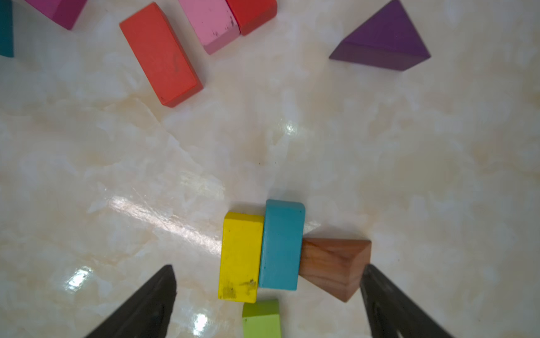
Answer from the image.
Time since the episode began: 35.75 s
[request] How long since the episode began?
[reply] 35.75 s
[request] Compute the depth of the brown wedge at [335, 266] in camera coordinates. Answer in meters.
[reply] 0.162
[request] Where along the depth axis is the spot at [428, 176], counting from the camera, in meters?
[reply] 0.173
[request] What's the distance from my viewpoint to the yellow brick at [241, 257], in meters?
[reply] 0.164
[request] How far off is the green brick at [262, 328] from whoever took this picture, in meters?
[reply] 0.170
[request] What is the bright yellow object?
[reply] A rectangular toy block
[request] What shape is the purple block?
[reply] The purple block is a triangular wedge.
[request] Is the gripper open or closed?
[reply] Open
